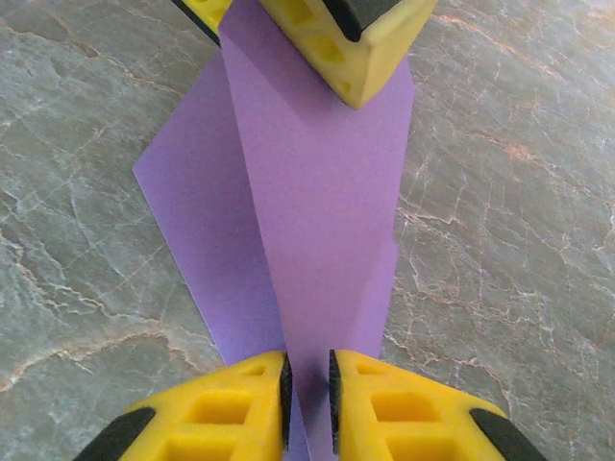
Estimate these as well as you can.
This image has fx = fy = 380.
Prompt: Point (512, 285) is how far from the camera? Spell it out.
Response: Fifteen centimetres

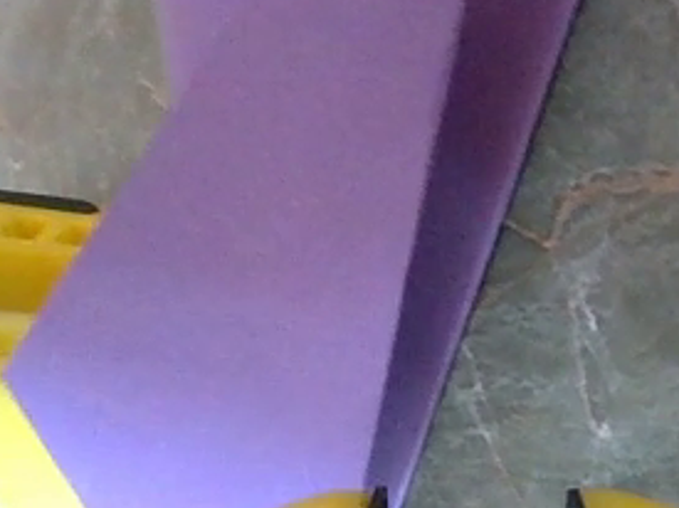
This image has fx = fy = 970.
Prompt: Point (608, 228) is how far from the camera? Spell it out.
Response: Eleven centimetres

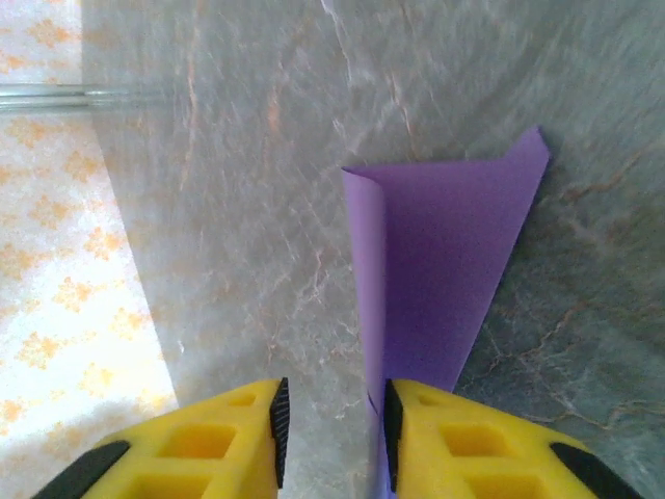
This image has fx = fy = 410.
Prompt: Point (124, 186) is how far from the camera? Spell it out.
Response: Fifty-seven centimetres

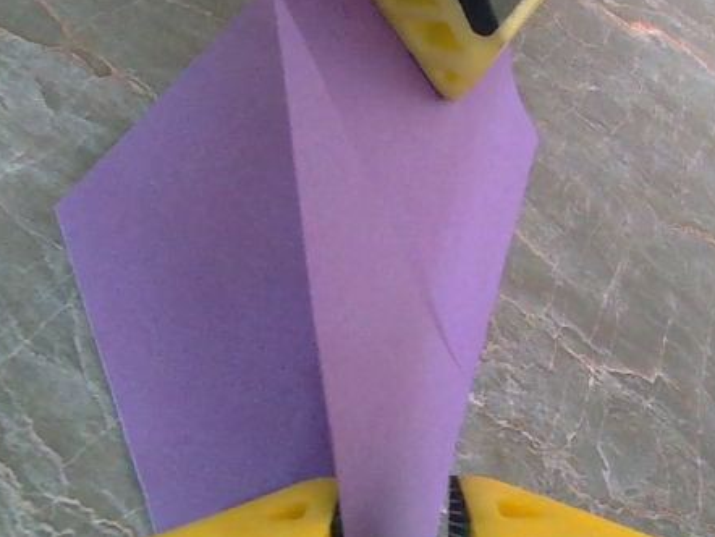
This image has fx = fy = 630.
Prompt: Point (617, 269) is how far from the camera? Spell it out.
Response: Eighteen centimetres

